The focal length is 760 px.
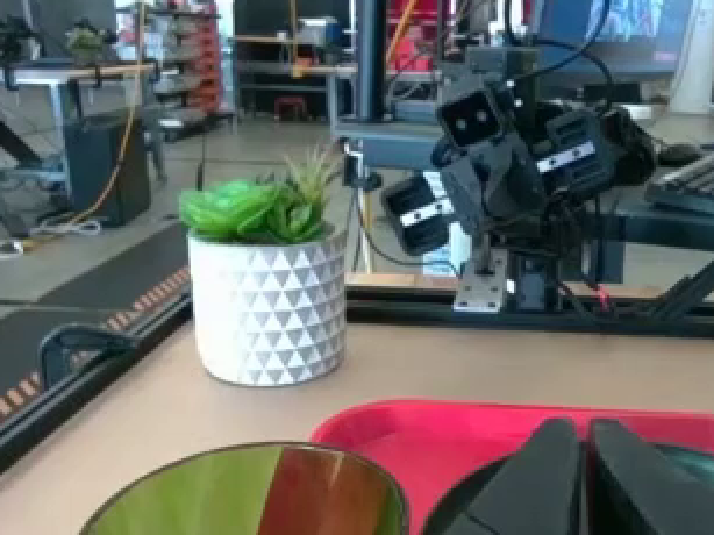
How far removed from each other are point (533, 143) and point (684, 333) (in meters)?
0.257

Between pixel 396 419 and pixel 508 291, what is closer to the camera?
pixel 396 419

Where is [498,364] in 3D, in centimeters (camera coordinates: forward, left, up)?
(66.2, -12.7, -8.6)

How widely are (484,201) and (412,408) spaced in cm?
20.8

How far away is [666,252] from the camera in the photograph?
1022mm

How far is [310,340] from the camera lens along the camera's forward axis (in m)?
0.625

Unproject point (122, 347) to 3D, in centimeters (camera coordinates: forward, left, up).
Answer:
(66.7, 18.7, -6.8)

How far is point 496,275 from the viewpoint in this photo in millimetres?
740

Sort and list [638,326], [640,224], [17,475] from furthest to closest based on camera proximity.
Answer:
[640,224], [638,326], [17,475]

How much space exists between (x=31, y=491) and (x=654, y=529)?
51.1cm

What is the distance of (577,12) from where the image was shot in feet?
3.796

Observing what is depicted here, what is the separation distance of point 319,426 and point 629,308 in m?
0.385

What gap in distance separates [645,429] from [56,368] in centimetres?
44.7

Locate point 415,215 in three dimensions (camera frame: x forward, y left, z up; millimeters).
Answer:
(732, -58, 49)

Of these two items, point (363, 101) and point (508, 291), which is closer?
point (508, 291)

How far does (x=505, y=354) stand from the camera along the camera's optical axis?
683 millimetres

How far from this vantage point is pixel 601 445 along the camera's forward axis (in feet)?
0.293

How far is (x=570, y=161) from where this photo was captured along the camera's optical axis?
2.049 feet

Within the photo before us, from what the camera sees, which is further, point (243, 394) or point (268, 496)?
point (243, 394)

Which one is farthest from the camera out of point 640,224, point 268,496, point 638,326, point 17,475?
point 640,224

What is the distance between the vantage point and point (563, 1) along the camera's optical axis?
113.2 cm

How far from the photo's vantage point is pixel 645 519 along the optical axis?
6.9 centimetres

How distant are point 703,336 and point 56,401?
56.7 cm
